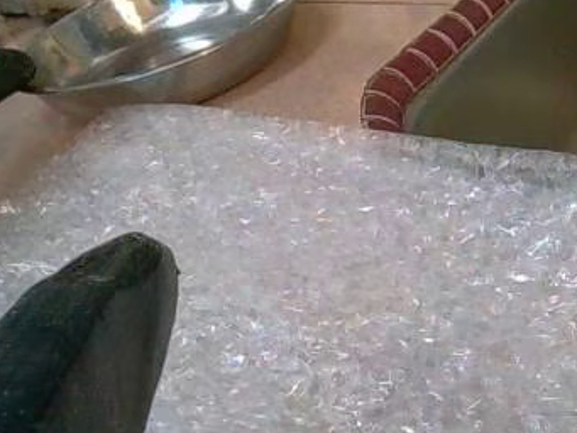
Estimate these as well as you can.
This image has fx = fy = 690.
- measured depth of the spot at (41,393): 64 millimeters
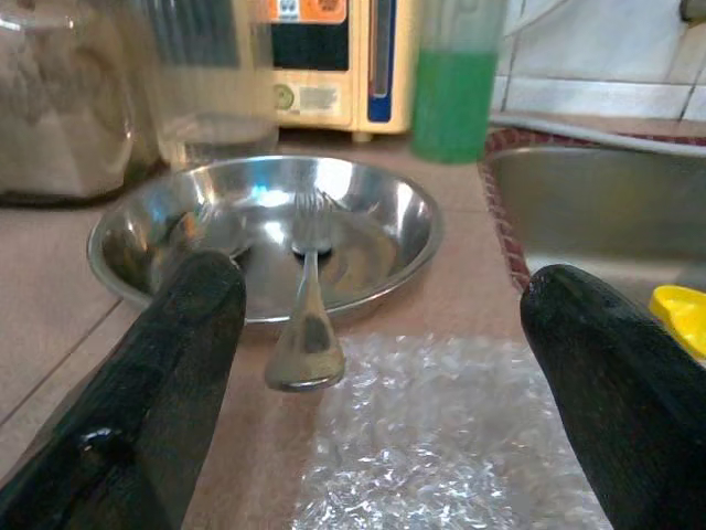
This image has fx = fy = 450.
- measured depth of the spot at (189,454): 72 millimeters
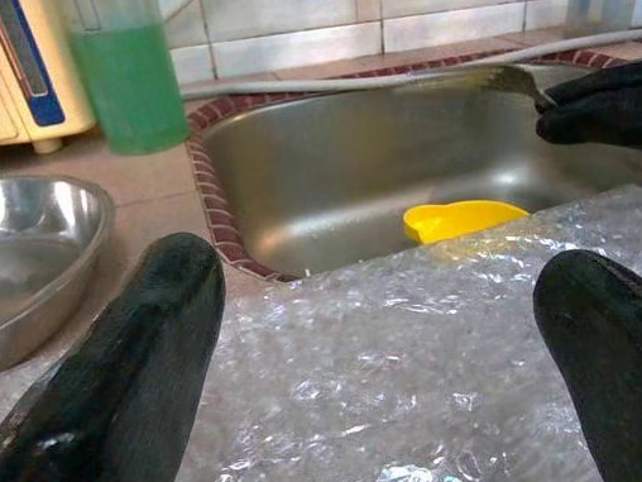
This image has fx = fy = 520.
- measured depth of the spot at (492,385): 142 millimeters
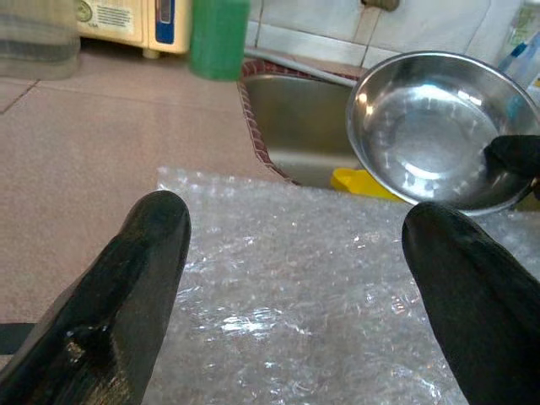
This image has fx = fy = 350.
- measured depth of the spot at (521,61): 543 millimeters
